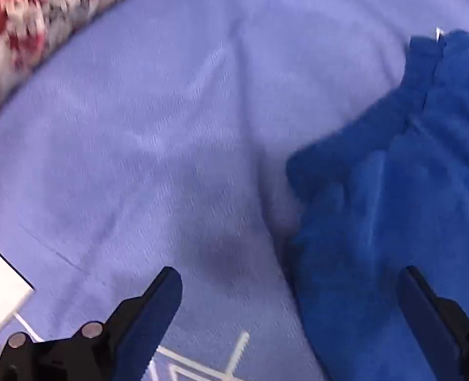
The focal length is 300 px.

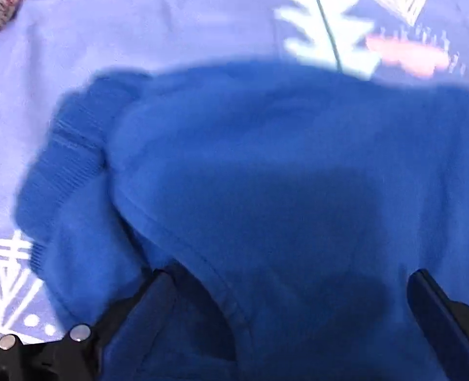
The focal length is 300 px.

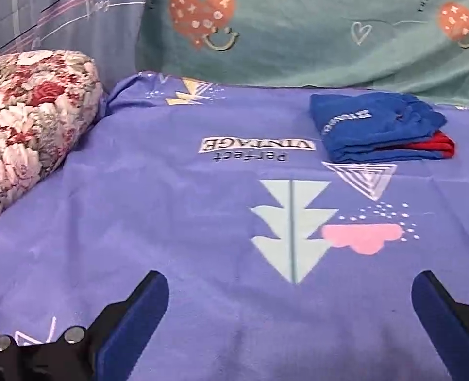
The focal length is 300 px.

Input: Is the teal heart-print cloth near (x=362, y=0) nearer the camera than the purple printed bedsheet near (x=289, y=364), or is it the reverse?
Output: The purple printed bedsheet is closer.
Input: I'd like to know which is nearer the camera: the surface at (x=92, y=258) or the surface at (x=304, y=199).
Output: The surface at (x=92, y=258) is closest.
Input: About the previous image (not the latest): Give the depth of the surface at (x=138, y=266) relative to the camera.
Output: 0.109 m or so.
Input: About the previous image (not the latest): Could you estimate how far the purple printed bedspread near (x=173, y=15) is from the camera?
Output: Somewhere near 0.231 m.
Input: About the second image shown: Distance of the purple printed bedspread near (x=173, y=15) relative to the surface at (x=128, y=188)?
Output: ~0.194 m
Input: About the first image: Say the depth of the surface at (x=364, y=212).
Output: Somewhere near 0.155 m.
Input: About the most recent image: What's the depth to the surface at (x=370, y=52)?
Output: It's 0.540 m away.
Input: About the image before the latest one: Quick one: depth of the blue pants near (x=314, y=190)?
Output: Maybe 0.116 m.
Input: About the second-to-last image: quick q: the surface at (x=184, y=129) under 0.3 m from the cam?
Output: yes
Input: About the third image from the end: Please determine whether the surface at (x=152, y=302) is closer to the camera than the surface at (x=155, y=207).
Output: yes
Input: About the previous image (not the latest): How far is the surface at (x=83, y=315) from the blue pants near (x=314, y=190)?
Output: I get 0.107 m.
